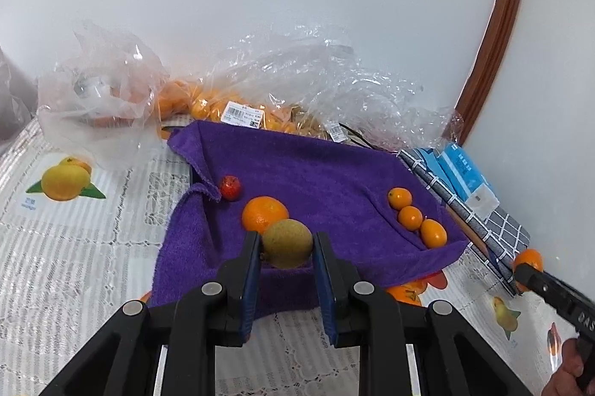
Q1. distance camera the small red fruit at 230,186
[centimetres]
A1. 24.4 centimetres

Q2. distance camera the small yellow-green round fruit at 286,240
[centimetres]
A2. 11.0 centimetres

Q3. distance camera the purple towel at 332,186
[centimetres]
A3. 33.8 centimetres

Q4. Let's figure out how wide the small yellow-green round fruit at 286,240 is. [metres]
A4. 0.022 metres

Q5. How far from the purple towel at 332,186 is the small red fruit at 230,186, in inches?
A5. 5.8 inches

